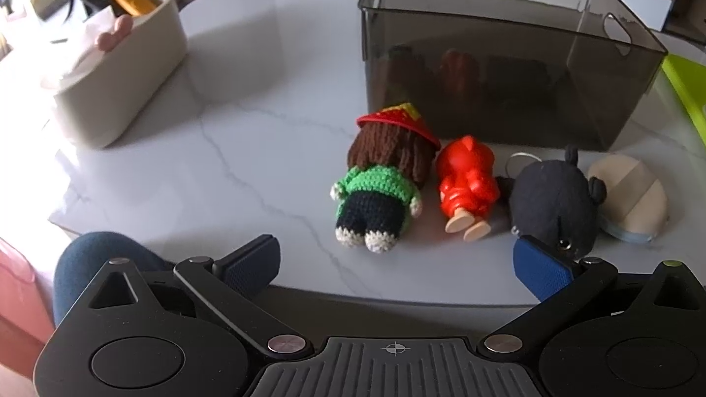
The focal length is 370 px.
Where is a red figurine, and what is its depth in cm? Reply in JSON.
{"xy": [468, 188], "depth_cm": 28.3}
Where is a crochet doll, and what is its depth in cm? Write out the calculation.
Location: (392, 152)
Opposite edges: (348, 166), (421, 187)
Size in the image = sqrt((421 - 348)**2 + (187 - 166)**2) = 76 px
Physical size ~ 6.3 cm
Distance = focal length * physical size / size in the image = 370 * 6.3 / 76 = 30.7 cm
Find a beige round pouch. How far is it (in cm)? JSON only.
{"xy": [633, 213], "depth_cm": 27.5}
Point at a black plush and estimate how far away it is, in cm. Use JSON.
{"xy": [554, 204], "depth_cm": 25.0}
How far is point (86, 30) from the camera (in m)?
0.330
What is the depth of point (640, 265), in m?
0.276
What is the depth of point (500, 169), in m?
0.353
